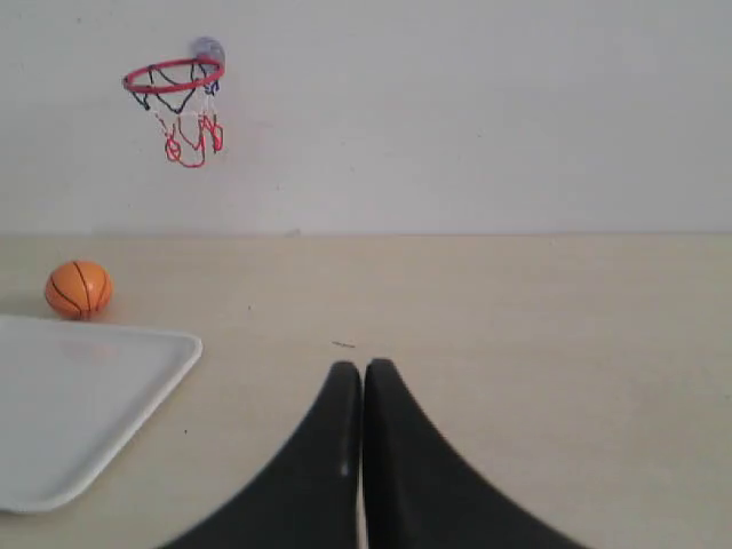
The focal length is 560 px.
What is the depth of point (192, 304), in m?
0.59
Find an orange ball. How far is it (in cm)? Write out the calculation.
Position in the image: (80, 286)
Opposite edges: (78, 261), (78, 318)
Apparent size = 318 − 261 = 57 px
True size ≈ 5.7 cm
Distance from the camera = focal length × true size / apparent size = 560 × 5.7 / 57 = 56.0 cm
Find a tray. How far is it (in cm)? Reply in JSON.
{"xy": [82, 383], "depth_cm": 47.7}
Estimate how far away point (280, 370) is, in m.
0.48
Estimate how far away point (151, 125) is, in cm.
69.6
